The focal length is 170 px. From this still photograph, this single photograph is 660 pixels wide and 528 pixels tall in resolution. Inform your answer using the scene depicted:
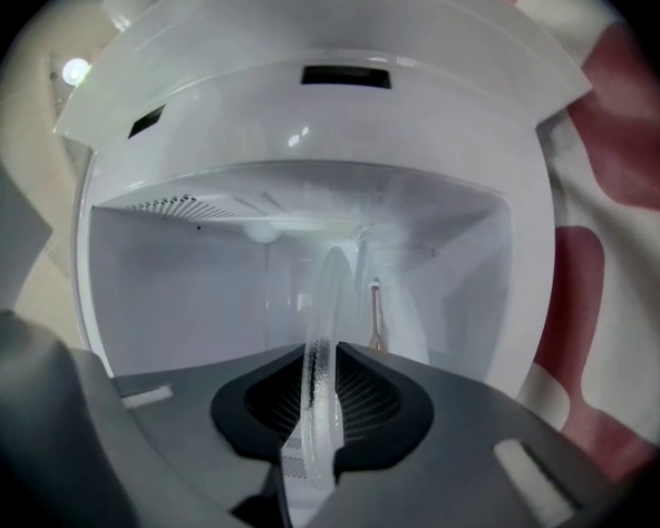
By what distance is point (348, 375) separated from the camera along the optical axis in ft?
0.295

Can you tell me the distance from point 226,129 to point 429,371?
0.131 m

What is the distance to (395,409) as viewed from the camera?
0.169ft

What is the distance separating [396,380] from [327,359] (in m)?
0.050

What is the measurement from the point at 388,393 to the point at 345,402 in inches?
1.81

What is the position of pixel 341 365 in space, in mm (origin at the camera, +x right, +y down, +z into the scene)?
(7, 65, 97)

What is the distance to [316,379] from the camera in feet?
0.317

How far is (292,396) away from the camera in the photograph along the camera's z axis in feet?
0.270

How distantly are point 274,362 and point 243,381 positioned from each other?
2.3cm

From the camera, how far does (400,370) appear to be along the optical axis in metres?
0.070

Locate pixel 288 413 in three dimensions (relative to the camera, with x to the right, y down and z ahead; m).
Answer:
(-0.024, 0.084, 0.074)

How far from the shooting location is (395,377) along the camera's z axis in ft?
0.214

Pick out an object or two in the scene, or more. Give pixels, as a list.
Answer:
- glass turntable plate (333, 302)

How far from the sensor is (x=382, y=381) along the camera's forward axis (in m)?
0.065

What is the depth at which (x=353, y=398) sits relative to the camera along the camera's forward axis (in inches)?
3.25
